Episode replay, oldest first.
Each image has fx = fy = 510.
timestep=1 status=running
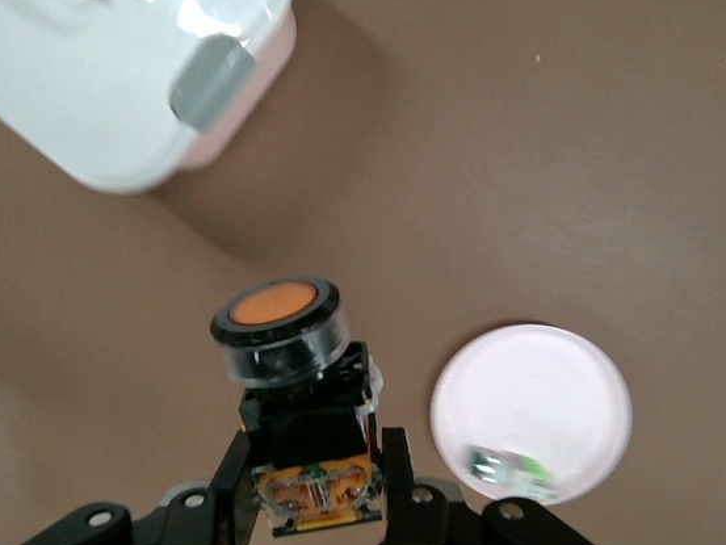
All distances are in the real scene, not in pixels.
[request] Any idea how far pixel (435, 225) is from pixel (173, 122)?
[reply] About 25.6 cm.
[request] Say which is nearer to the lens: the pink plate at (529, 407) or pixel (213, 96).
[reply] Pixel (213, 96).
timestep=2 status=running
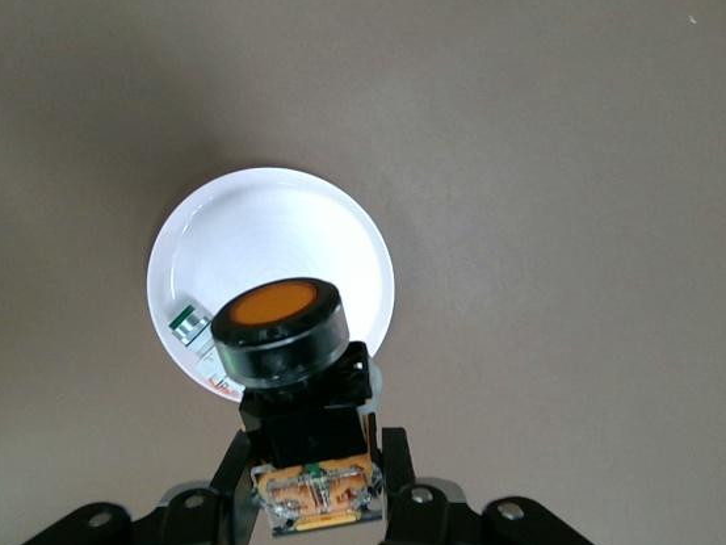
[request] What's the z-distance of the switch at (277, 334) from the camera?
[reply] About 12.3 cm.
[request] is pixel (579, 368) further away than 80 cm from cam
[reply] No.
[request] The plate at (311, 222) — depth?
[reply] About 38.5 cm.
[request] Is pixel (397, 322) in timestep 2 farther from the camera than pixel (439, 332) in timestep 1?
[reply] No.
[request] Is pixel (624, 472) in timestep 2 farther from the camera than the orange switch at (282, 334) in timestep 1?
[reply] Yes.
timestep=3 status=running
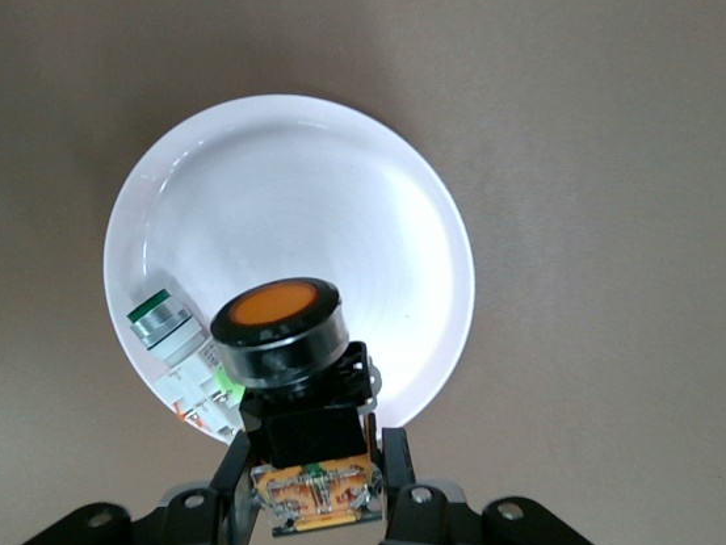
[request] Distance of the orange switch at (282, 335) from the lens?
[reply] About 12.2 cm.
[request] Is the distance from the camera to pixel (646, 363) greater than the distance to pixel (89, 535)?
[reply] Yes.
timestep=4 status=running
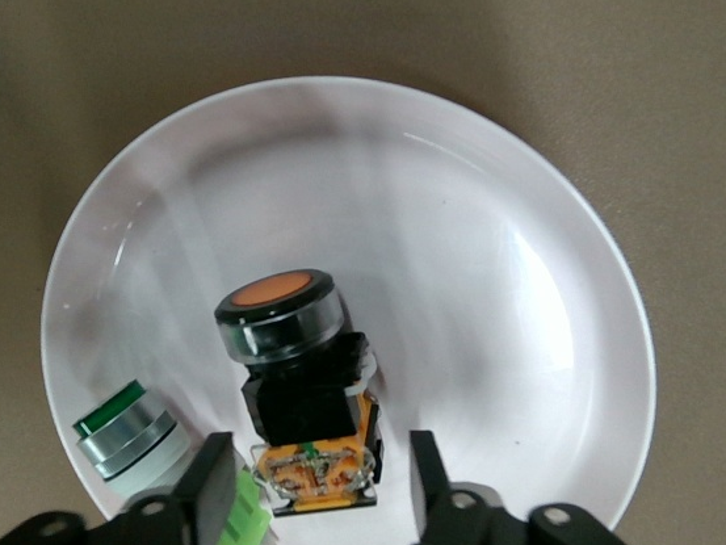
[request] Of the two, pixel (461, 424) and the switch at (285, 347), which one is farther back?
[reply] Pixel (461, 424).
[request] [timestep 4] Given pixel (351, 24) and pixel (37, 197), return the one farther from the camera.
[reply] Pixel (37, 197).
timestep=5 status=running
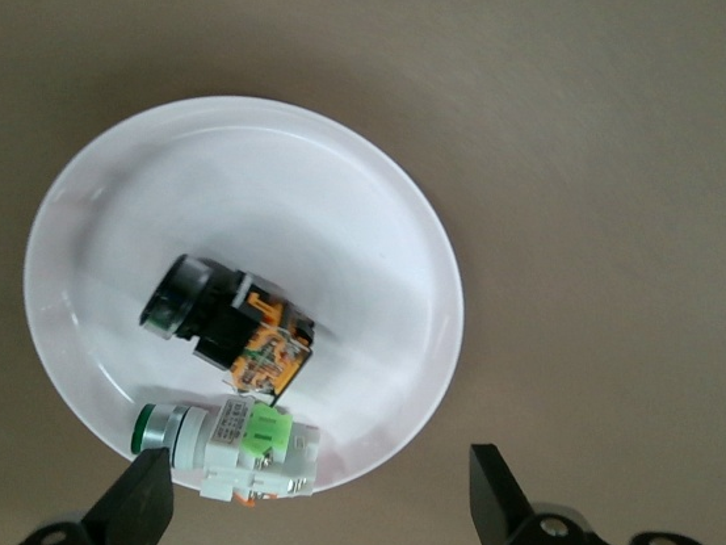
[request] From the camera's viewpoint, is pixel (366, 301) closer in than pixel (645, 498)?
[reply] Yes.
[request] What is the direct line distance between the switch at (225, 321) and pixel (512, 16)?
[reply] About 16.0 cm.
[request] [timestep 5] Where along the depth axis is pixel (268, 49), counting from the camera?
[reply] About 19.4 cm.
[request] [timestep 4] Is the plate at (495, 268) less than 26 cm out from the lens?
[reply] Yes.
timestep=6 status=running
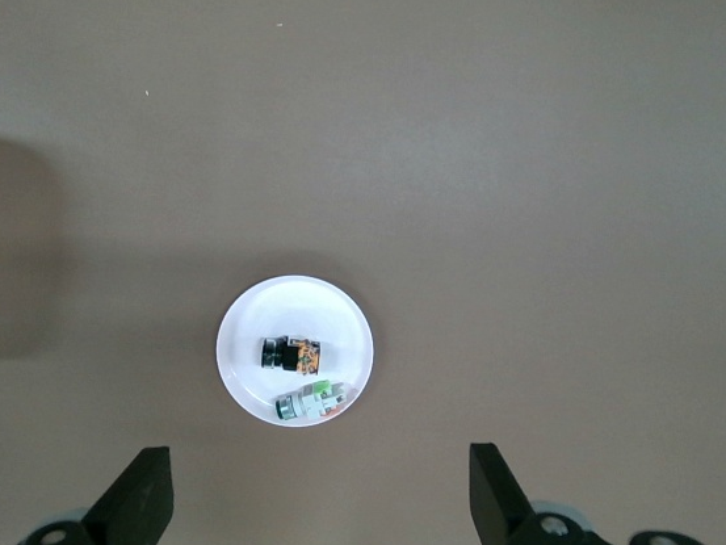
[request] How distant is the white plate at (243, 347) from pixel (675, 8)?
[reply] About 63.0 cm.
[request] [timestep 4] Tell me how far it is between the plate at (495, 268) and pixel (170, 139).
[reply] About 10.1 cm.
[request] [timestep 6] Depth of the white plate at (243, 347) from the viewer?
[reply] About 60.6 cm.
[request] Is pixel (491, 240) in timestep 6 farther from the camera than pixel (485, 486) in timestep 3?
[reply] Yes.
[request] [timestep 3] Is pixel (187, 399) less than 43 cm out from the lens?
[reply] Yes.
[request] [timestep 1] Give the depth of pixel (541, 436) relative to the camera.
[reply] About 51.2 cm.
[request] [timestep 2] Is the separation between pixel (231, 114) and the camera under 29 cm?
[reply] No.
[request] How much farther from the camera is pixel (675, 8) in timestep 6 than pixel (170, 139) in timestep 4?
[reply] 43.2 cm.
